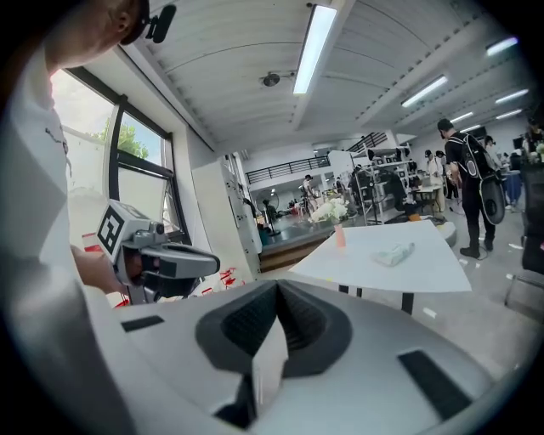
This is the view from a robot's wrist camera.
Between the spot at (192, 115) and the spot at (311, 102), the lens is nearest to the spot at (192, 115).
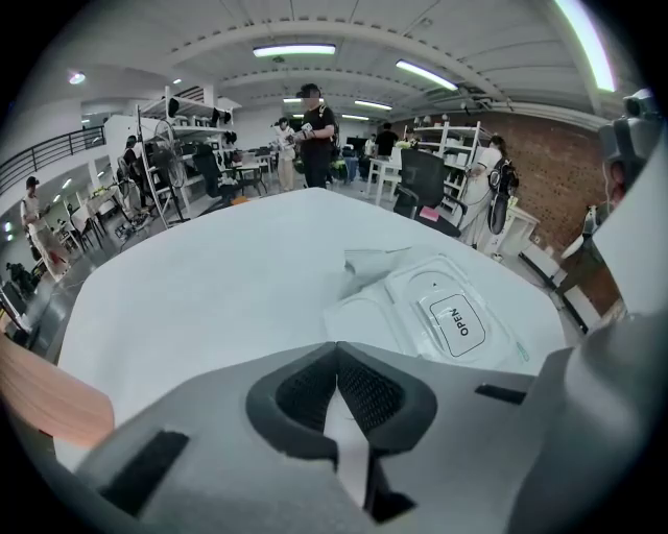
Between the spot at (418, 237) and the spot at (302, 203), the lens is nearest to the spot at (418, 237).
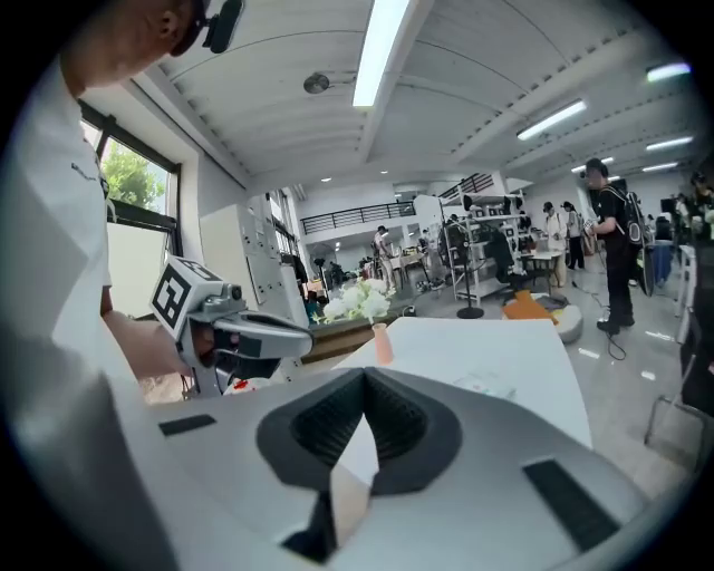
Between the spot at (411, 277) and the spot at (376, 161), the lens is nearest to the spot at (376, 161).
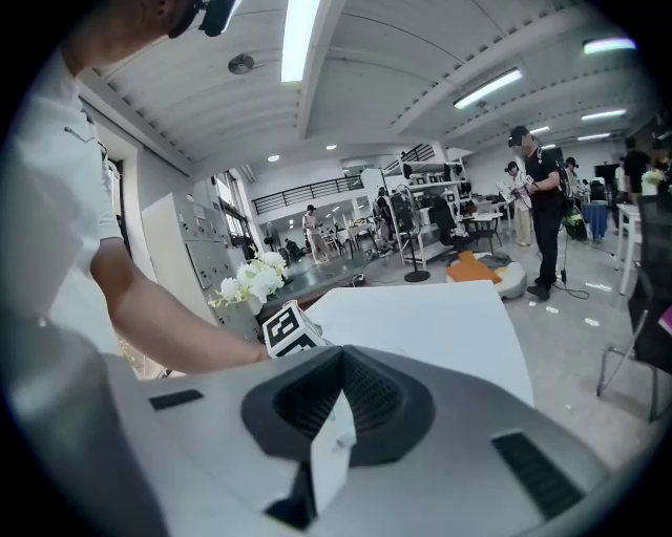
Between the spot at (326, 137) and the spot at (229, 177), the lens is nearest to the spot at (326, 137).
